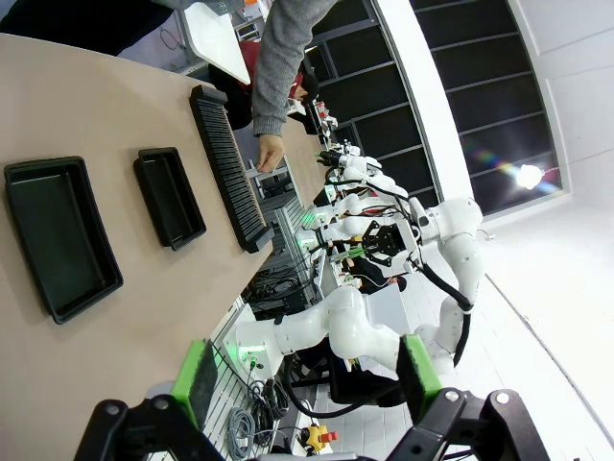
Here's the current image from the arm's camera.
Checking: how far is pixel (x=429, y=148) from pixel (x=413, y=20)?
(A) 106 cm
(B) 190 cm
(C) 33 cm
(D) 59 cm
B
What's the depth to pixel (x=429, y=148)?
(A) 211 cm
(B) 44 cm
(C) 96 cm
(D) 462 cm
D
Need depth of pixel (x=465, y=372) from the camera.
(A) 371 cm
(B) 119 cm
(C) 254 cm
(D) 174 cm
C
